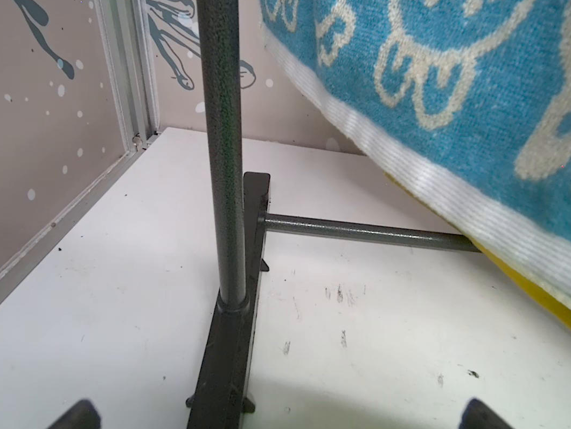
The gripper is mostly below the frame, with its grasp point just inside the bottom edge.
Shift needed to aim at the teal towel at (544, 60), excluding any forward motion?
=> right by 100 mm, up by 73 mm
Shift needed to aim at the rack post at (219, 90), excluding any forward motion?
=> left by 24 mm, up by 60 mm
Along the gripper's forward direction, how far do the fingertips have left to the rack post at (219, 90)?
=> 97 mm
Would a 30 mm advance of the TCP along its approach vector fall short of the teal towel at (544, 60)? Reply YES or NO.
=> YES
